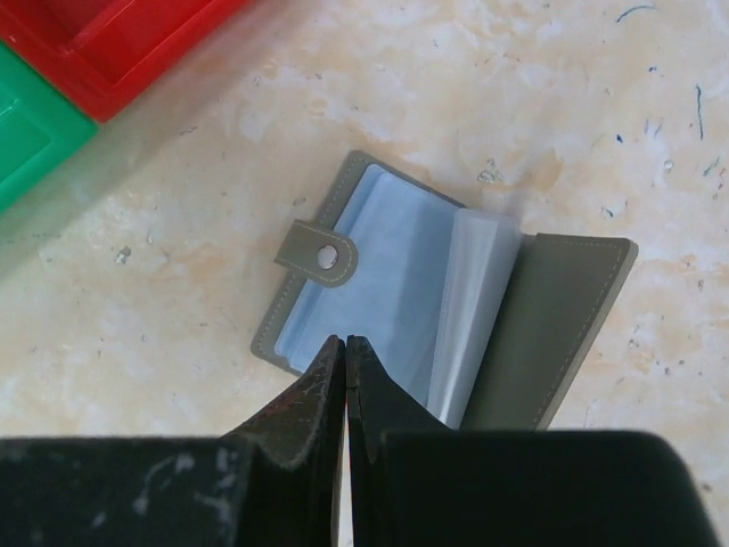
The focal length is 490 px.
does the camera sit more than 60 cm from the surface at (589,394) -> no
